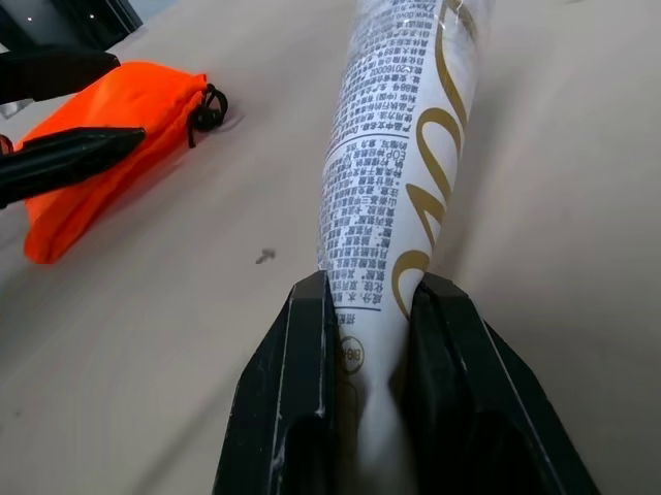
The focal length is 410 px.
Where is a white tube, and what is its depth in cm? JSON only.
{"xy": [409, 81], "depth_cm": 9.0}
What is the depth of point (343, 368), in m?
0.070
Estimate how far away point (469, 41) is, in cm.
10.0
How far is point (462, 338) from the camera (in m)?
0.064
